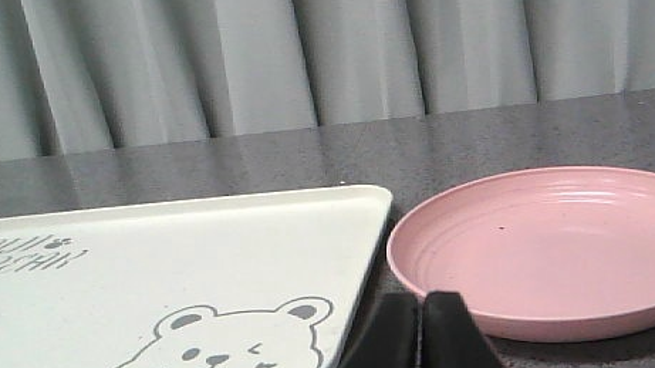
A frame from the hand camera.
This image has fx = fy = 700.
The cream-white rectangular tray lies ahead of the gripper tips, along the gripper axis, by 26.6 centimeters.
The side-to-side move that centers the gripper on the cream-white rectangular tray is 13.7 centimeters to the left.
